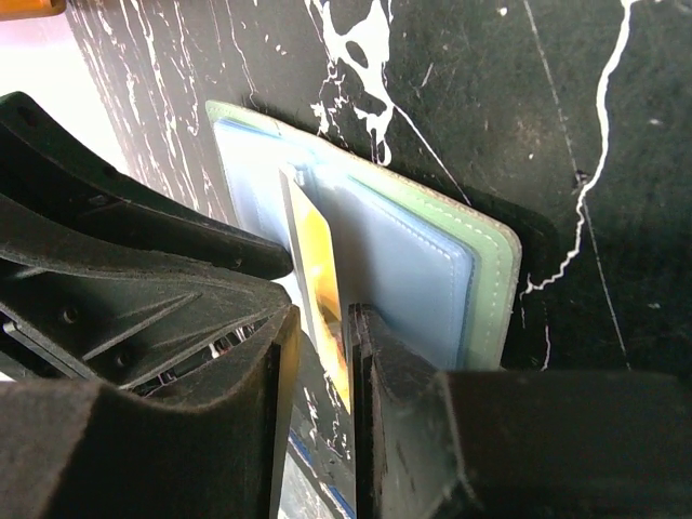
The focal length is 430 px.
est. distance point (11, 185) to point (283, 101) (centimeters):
10.2
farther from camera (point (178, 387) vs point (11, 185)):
point (11, 185)
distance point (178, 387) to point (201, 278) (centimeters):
8.6
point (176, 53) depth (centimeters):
22.8
